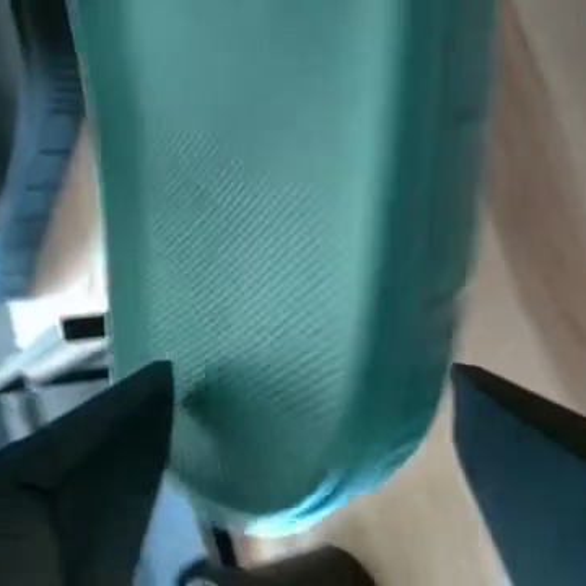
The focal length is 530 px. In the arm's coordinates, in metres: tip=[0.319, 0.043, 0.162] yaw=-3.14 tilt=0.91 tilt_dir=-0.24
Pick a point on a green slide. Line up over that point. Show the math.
Green slide: at (290, 111)
Spot straight below the gripper: (322, 389)
Gap right in the image ≈ -0.009 m
Gap up in the image ≈ 0.056 m
Image right, in the arm's axes = (cos(yaw), sin(yaw)) = (cos(-3.14), sin(-3.14)) = (-1.000, -0.002)
Image up, in the arm's axes = (-sin(yaw), cos(yaw)) = (0.002, -1.000)
Move = gap right × image right + gap up × image up = -0.009 × (-1.000, -0.002) + 0.056 × (0.002, -1.000) = (0.009, -0.056) m
Target = tip + move = (0.319, 0.043) + (0.009, -0.056) = (0.328, -0.013) m
Distance to move = √(0.009² + (-0.056)²) = 0.057 m
Lined up already (within 0.02 m)? 0.057 ≥ 0.02, so no
